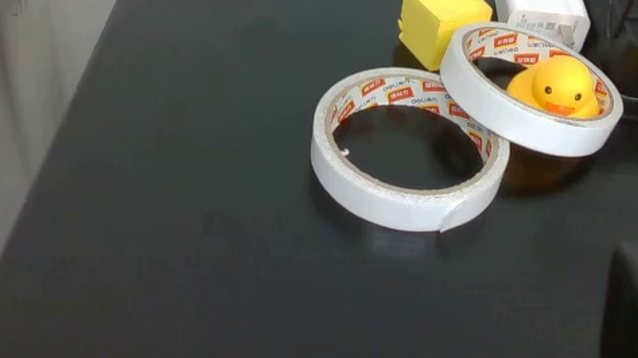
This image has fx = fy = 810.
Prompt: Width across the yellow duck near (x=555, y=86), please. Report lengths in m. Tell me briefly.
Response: Roughly 0.040 m.

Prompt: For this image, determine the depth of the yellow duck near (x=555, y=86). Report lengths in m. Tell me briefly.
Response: Looks like 0.395 m.

